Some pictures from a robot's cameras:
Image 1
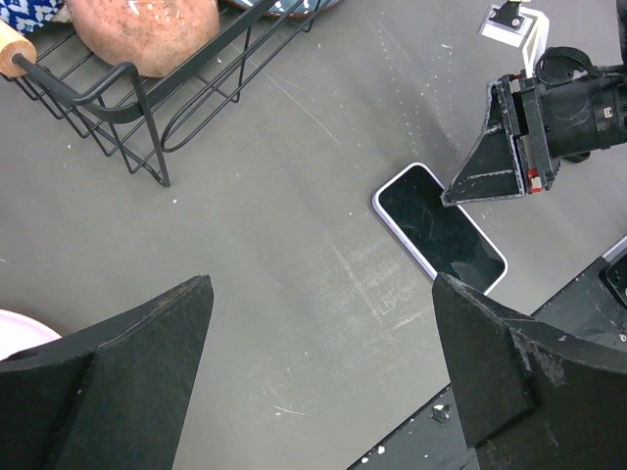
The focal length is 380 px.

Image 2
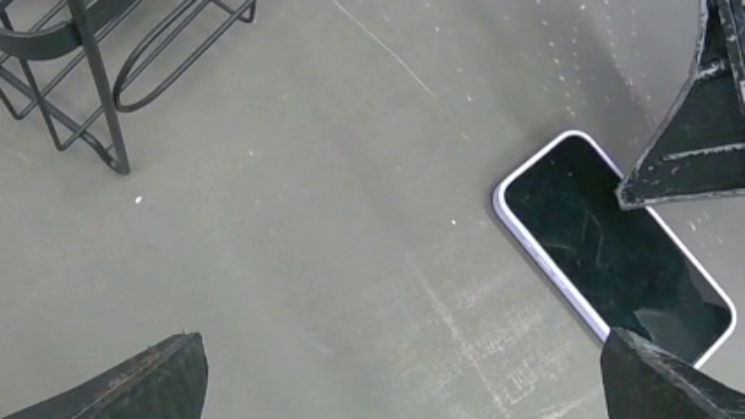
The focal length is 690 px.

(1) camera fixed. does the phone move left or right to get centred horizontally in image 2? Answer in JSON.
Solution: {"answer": "left"}
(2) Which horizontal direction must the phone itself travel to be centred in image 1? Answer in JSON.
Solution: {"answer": "left"}
